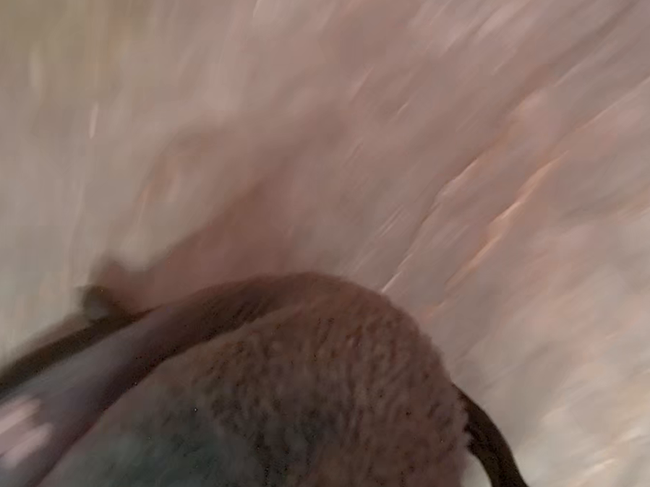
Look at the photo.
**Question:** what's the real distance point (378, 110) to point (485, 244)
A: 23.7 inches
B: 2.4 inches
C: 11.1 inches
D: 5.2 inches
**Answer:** B

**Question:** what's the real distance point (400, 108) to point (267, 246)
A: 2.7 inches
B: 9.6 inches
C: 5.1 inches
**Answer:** A

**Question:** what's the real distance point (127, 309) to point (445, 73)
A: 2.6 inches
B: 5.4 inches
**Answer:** B

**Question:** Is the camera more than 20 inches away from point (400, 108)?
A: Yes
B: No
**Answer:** B

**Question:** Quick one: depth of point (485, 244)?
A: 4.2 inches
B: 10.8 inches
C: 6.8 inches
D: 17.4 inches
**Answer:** C

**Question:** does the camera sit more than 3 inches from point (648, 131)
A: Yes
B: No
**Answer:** A

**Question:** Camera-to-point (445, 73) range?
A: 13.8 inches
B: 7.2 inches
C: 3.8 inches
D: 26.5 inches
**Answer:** B

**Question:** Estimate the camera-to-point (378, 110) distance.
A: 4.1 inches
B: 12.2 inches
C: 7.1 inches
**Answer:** C

